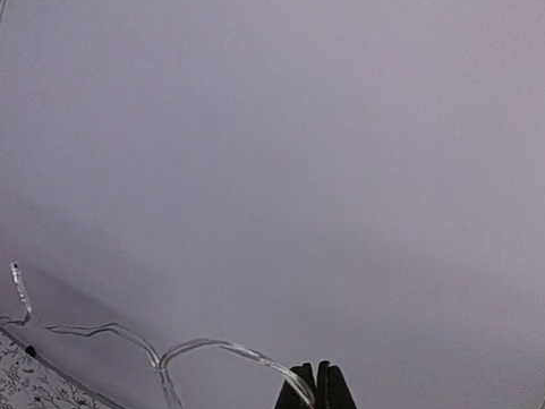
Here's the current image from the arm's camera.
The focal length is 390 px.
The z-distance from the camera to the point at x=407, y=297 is 46.9 cm.
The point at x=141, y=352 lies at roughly 62.9 cm from the camera.
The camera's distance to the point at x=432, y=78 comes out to 41.5 cm.
